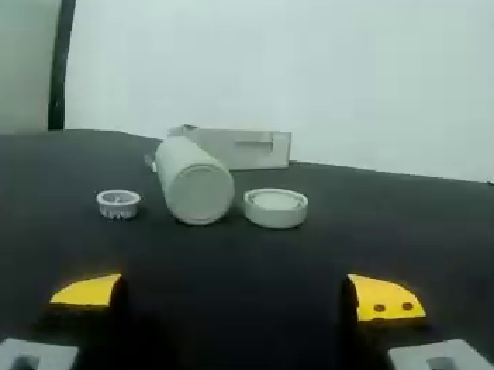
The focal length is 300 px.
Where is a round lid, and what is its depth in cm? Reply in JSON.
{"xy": [276, 208], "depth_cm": 26.5}
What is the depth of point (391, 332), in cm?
6.4
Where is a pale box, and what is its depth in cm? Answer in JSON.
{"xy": [244, 145], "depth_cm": 48.3}
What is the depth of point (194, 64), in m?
0.729
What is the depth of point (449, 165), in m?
0.492
